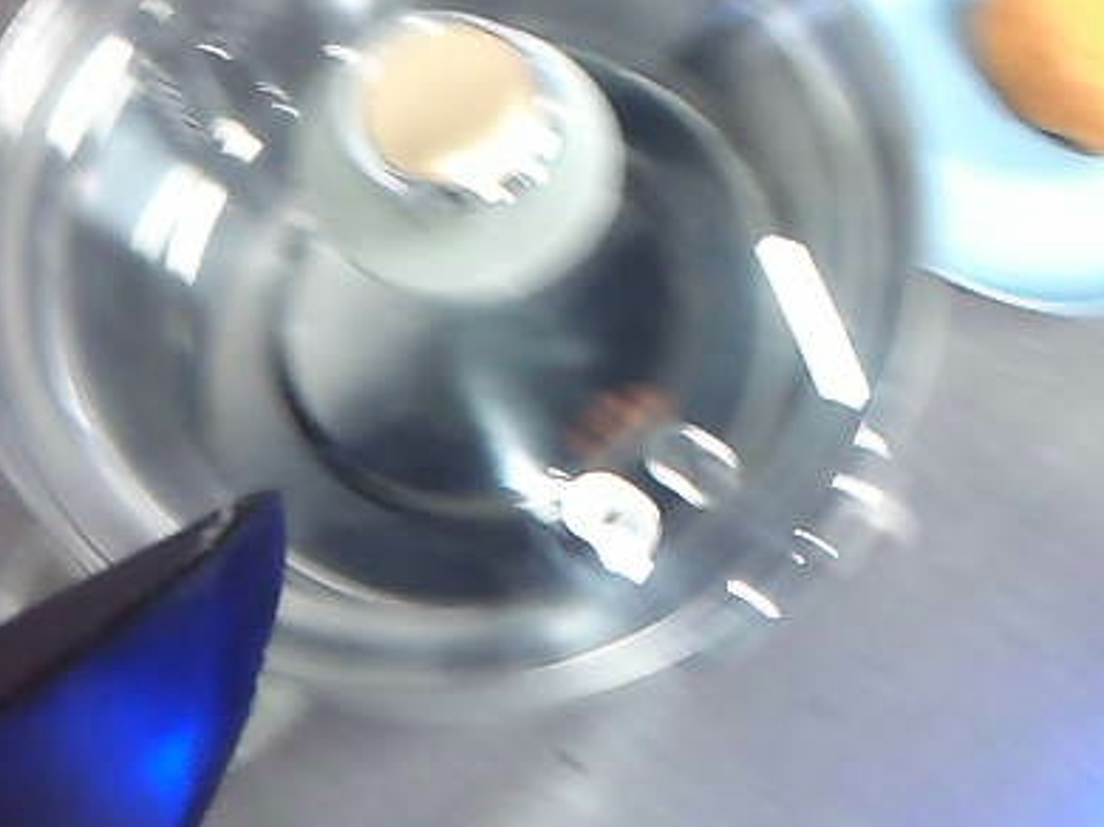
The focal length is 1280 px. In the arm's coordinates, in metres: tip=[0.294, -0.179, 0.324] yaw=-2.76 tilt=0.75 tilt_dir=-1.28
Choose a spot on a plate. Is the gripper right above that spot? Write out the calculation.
Plate: pixel (1037, 222)
Going straight down, the gripper lands at: (648, 710)
Offset right in the picture ~ 0.144 m
Offset up in the picture ~ 0.175 m
Picture right, in the arm's axes = (cos(yaw), sin(yaw)) = (cos(-2.76), sin(-2.76)) = (-0.928, -0.372)
Picture up, in the arm's axes = (-sin(yaw), cos(yaw)) = (0.372, -0.928)
Move = offset right * picture right + offset up * picture up = 0.144 * (-0.928, -0.372) + 0.175 * (0.372, -0.928) = (-0.069, -0.216) m
Goal = tip + move = (0.294, -0.179) + (-0.069, -0.216) = (0.225, -0.395) m
Distance to move = sqrt((-0.069)**2 + (-0.216)**2) = 0.227 m
Lined up (within 0.02 m)? 0.227 >= 0.02, so no
